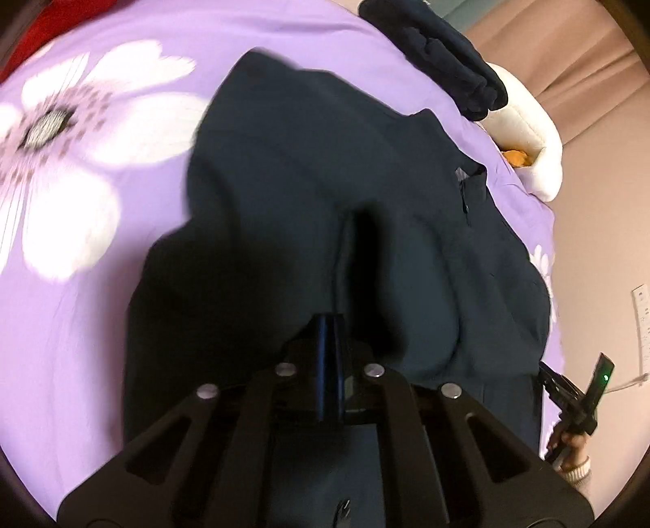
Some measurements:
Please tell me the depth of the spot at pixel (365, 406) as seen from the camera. approx. 6.5 cm
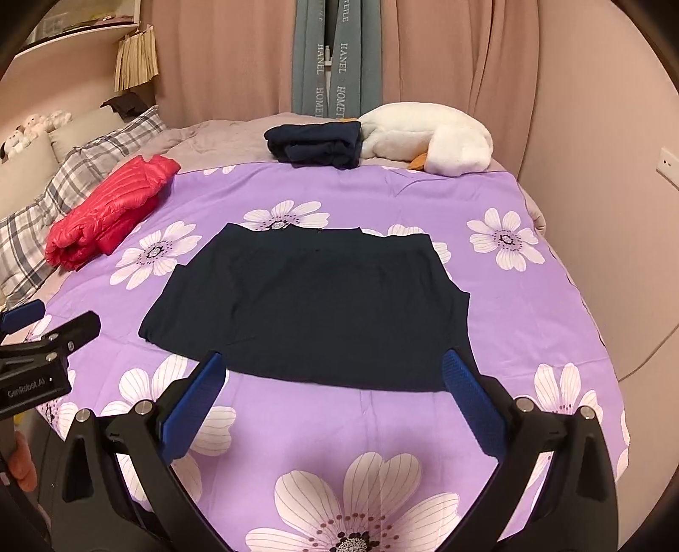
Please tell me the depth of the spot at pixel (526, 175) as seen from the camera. approx. 115.2 cm
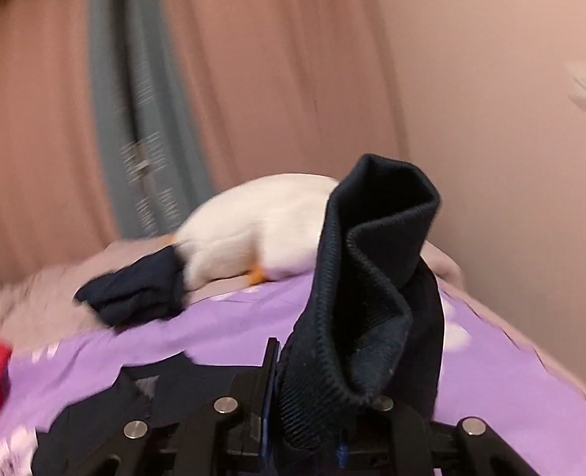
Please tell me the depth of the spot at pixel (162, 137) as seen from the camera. approx. 115.5 cm
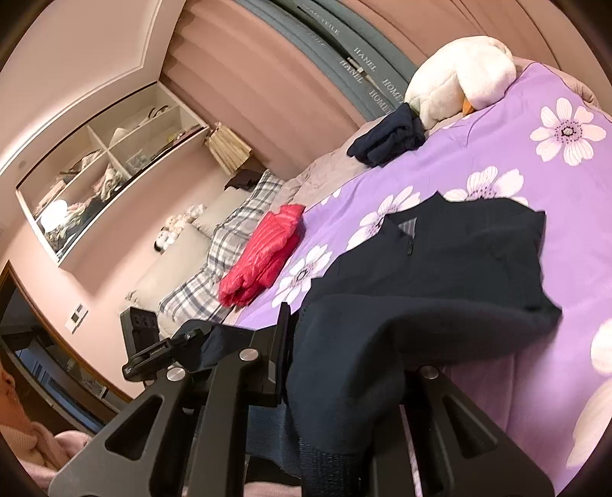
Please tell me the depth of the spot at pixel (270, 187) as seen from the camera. approx. 155.2 cm
